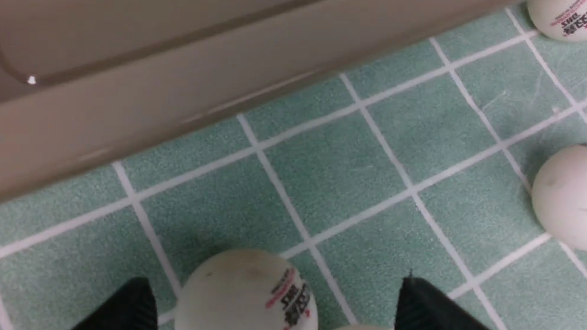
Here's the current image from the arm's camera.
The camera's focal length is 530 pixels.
### I want to know how far the spot at (329, 146) is from the spot at (579, 172). (in cm) A rough figure will do. Tell me briefly.
Best guess: 9cm.

### Which has the larger depth value, the spot at (140, 97) or the spot at (236, 233)? Tell me briefly.
The spot at (236, 233), I'd say.

### Quick one: depth of the spot at (329, 146) in cm? A rough figure will do. Answer in a sentence.
It's 20cm away.

### How far off is the spot at (583, 284) from whoever took this picture in cm? A rough figure will do. Tell me briefly.
Roughly 21cm from the viewpoint.

### How far from the camera would you say the spot at (115, 20) is in cm? A rough figure will do. Answer in a sentence.
That's 19cm.

### What's the as-the-crow-flies distance from the spot at (236, 233) to the spot at (100, 200) in cm? A rough figure will do. Answer in a sentence.
My estimate is 5cm.

### Give me the depth of the spot at (100, 200). (in cm) A rough figure will do. Tell me briefly.
Maybe 17cm.

